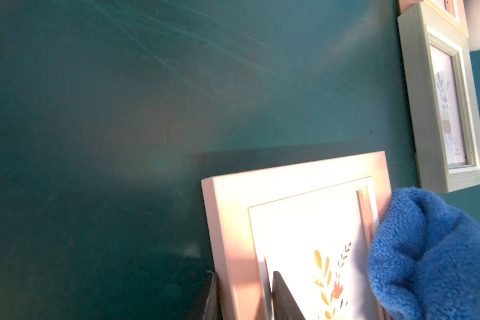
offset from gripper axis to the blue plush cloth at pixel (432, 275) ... Right: 11.2 centimetres; down: 1.5 centimetres
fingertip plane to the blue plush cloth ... 0.5 centimetres
